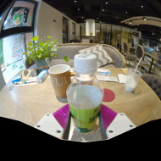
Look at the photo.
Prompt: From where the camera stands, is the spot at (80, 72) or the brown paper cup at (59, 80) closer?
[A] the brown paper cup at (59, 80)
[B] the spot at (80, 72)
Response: B

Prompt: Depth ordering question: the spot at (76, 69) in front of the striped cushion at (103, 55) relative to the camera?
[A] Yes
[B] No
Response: A

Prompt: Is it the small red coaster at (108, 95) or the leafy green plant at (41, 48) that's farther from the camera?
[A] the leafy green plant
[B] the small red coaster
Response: A

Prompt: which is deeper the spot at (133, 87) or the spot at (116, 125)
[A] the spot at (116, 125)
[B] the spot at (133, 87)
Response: B

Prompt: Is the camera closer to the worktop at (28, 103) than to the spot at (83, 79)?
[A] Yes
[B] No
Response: B

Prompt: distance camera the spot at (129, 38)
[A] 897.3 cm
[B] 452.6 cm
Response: B

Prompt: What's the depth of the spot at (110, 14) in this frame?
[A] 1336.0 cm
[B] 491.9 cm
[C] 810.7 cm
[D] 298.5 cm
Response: D

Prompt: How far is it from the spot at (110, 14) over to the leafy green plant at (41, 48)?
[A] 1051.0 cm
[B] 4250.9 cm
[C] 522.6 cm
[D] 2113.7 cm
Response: C

